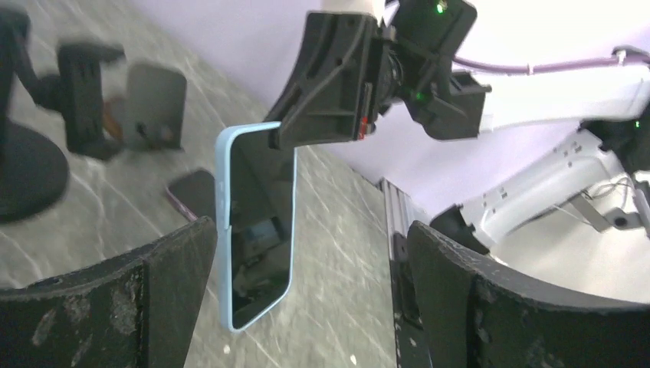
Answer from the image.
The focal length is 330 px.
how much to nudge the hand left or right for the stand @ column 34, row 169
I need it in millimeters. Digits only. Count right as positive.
-247
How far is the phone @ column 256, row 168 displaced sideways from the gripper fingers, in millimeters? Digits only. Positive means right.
-40
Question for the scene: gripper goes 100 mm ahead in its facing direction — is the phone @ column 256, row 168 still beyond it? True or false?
false
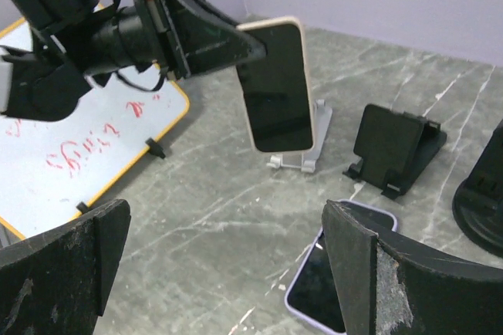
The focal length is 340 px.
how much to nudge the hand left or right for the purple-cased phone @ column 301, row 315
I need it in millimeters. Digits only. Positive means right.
71
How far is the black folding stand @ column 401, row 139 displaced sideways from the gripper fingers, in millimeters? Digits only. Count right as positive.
186
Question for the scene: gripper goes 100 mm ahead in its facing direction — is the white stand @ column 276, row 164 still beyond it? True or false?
true
